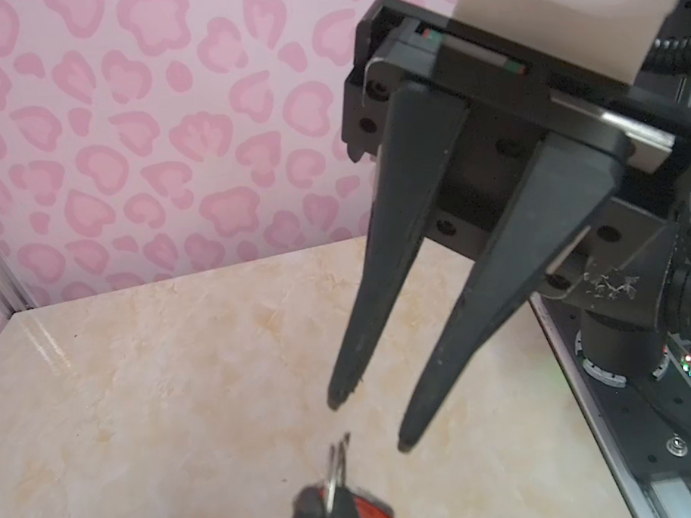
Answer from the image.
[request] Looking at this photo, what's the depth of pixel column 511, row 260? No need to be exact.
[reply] Roughly 12 centimetres.
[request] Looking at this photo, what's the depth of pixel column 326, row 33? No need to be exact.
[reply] Roughly 62 centimetres.
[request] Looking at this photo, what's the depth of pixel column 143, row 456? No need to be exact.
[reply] Roughly 51 centimetres.
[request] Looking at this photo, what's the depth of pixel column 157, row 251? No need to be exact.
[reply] Roughly 77 centimetres.
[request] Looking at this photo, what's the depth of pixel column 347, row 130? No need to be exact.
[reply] Roughly 19 centimetres.
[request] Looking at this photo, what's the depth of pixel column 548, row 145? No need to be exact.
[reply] Roughly 13 centimetres.
